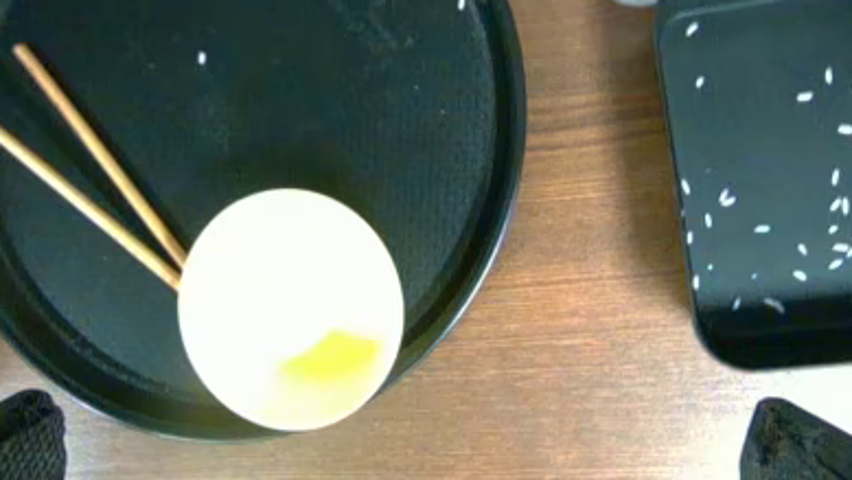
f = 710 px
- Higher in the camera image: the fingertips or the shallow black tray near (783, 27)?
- The shallow black tray near (783, 27)
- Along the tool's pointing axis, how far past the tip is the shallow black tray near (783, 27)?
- Roughly 0.286 m
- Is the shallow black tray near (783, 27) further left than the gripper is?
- No
